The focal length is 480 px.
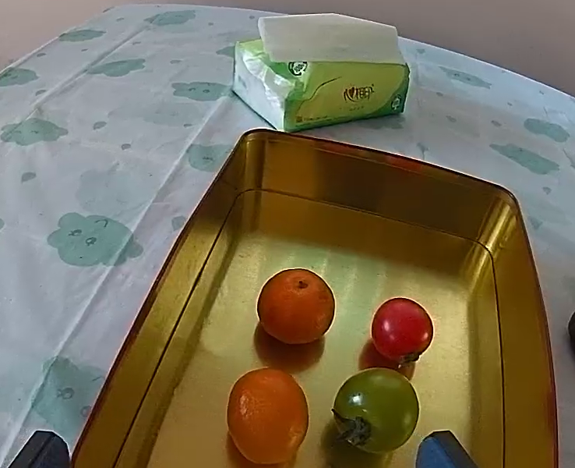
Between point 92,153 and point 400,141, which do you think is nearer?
point 92,153

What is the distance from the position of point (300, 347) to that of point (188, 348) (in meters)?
0.06

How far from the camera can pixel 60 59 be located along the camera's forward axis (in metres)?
0.50

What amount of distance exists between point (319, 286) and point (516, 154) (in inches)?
11.82

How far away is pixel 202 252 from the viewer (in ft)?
0.83

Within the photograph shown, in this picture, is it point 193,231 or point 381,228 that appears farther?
point 381,228

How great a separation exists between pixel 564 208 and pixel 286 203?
24.4 cm

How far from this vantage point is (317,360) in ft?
0.76

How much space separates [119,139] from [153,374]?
0.23 m

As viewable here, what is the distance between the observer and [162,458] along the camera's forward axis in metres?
0.18

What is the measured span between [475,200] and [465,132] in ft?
0.57

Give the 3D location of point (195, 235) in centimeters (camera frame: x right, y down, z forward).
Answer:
(-4.5, 0.1, 23.5)

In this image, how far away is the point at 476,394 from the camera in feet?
0.74

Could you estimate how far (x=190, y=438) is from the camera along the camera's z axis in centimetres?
19.3

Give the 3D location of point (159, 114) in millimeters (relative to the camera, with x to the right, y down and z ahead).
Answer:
(-110, -107, 403)

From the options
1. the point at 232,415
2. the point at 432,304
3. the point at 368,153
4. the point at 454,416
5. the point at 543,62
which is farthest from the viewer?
the point at 543,62

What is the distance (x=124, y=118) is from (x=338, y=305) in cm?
25.6

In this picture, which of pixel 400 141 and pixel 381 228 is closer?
pixel 381 228

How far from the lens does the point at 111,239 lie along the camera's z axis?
281mm

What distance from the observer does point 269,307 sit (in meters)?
0.23

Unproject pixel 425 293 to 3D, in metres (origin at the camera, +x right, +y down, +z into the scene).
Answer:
(0.082, 0.033, 0.275)

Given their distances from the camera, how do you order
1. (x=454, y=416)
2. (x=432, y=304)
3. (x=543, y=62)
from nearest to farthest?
(x=454, y=416) → (x=432, y=304) → (x=543, y=62)

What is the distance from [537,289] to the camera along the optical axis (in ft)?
0.71
